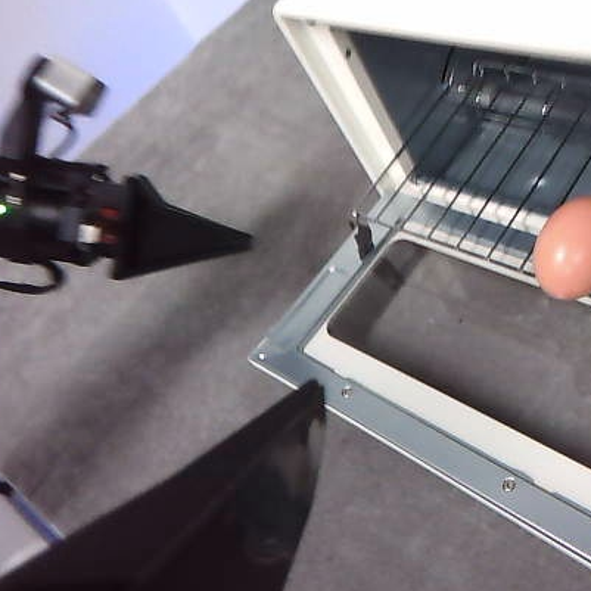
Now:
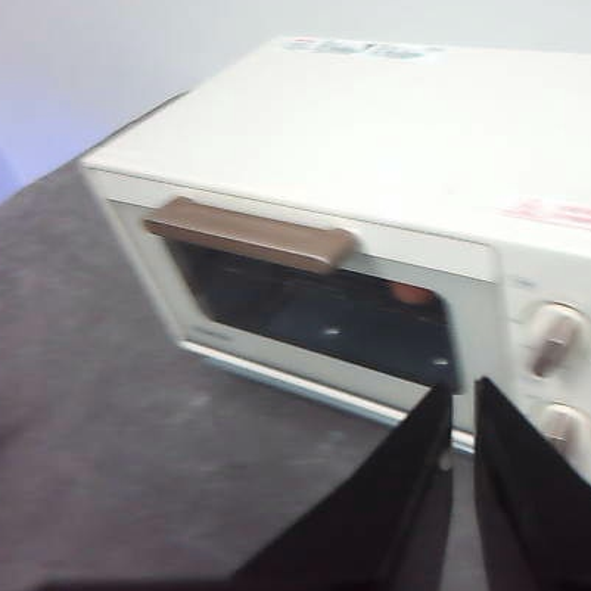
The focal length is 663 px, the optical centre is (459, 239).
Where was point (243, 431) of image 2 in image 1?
[456, 286]
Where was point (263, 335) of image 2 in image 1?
[470, 191]
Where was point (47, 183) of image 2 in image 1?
[223, 35]
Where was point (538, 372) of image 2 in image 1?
out of view
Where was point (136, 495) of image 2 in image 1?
[363, 346]
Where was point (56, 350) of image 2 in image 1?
[264, 204]
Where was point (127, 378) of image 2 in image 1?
[334, 232]
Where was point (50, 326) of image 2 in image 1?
[254, 181]
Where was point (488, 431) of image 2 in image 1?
on the gripper
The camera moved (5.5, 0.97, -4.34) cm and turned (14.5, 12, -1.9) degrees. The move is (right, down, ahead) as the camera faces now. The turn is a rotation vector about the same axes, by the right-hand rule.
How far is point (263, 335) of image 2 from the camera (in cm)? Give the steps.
In image 1: (470, 191)
Lens distortion: small
Without the rotation = (470, 191) rotated by (-14.5, -12, 1.9) degrees = (327, 360)
Shift in x = 327 - 263 = 64 px
Pixels from centre = 327 - 459 = -132 px
Depth = (focal length * move right - pixels from centre * move ahead) / shift = (663 * 5.5 - (-132) * (-4.34)) / 64 = (3646.5 - 572.88) / 64 = 3073.62 / 64 = 48.0 cm
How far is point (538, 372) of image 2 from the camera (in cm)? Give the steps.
In image 1: out of view, so can't triangulate
Estimated depth ~ 31.9 cm
